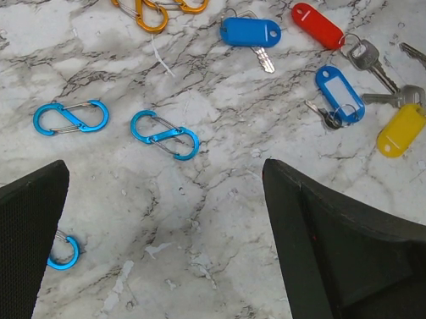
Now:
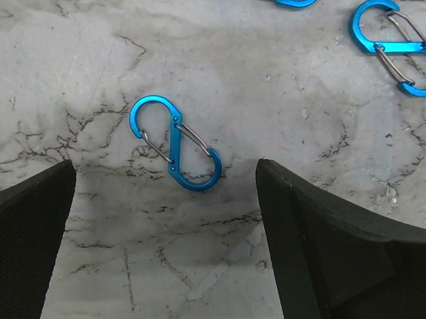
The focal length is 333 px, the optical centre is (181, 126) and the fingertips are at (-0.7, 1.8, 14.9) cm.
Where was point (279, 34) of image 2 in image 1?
[92, 148]
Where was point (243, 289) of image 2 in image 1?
out of view
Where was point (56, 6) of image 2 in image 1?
out of view
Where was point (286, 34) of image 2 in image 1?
[96, 147]
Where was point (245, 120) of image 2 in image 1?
[87, 209]
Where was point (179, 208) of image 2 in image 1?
[60, 285]
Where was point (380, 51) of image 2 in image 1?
[152, 141]
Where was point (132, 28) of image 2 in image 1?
out of view
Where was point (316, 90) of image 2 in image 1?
[126, 175]
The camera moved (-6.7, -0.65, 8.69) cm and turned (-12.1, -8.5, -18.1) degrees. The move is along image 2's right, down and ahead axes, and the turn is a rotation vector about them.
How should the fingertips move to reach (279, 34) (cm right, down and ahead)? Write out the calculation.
Match in image 1: (92, 148)
Lens distortion: small
Without the rotation = (92, 148) rotated by (12.1, 8.5, 18.1) degrees = (150, 58)
Parallax in x = 150 - 279 = -129 px
Pixels from centre = 150 - 181 = -31 px
Depth = (focal length * move right - pixels from centre * move ahead) / parallax = (333 * (-6.7) - (-31) * 8.69) / (-129) = (-2231.1 - (-269.39)) / (-129) = -1961.71 / (-129) = 15.2 cm
Right of the camera = (x - centre x) * depth / focal length = (279 - 181) * 15.2 / 333 = 4.5 cm
Down from the camera = (y - centre y) * depth / focal length = (34 - 126) * 15.2 / 333 = -4.2 cm
From the fingertips = (right, down, depth) - fingertips = (4.5, -4.2, 15.2) - (-0.7, 1.8, 14.9) = (5.2, -6.0, 0.3) cm
Would closing now pinch that exact spot? no
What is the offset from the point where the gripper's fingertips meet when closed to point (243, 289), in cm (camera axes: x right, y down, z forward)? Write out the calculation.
Match in image 1: out of view, so can't triangulate
Estimated depth ≈ 15.9 cm
Right of the camera = (x - centre x) * depth / focal length = (243 - 181) * 15.9 / 333 = 3.0 cm
Down from the camera = (y - centre y) * depth / focal length = (289 - 126) * 15.9 / 333 = 7.8 cm
From the fingertips = (right, down, depth) - fingertips = (3.0, 7.8, 15.9) - (-0.7, 1.8, 14.9) = (3.7, 6.0, 1.0) cm
Would closing now pinch that exact spot? no
